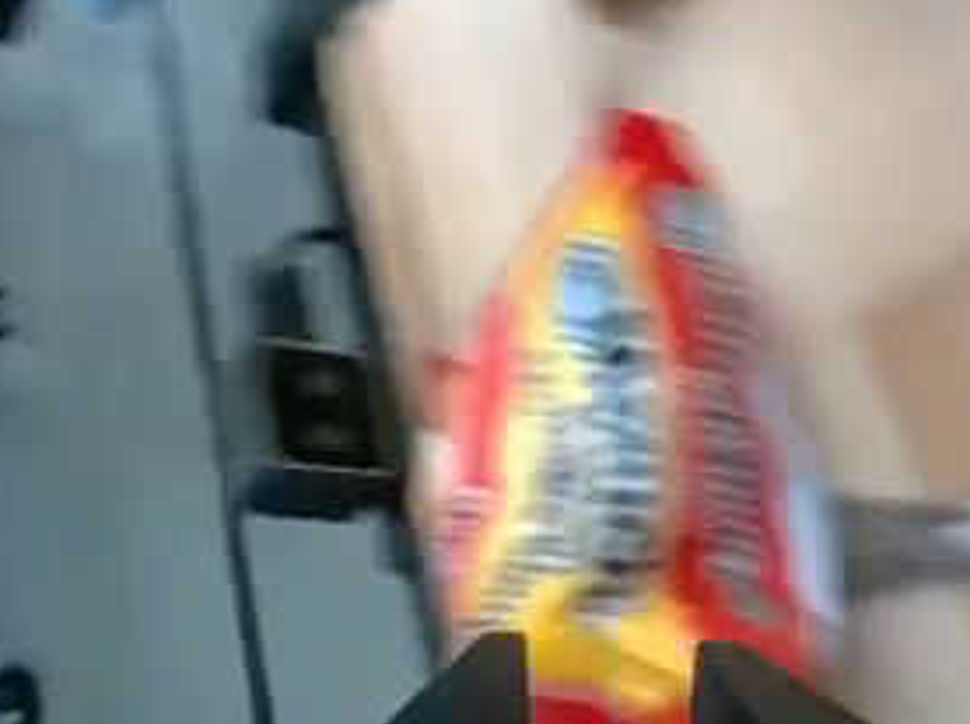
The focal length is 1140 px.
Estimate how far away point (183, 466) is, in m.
2.303
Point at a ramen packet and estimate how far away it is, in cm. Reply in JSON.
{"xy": [628, 505], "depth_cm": 21.2}
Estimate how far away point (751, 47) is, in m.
0.264
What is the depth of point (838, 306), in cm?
24.1
